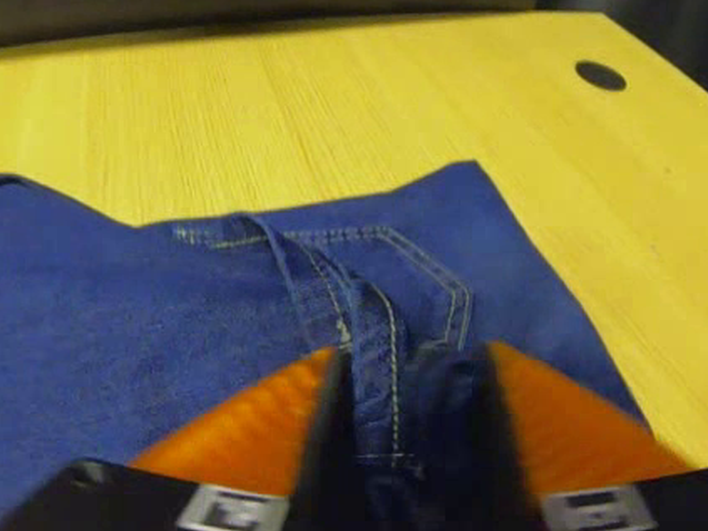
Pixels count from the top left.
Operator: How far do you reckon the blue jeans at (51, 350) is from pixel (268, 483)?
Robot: 15.5 cm
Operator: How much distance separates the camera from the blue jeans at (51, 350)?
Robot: 19.7 cm
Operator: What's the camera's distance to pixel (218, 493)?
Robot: 7.9 cm
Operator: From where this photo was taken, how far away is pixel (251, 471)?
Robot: 9.1 cm
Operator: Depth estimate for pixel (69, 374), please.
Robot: 19.3 cm
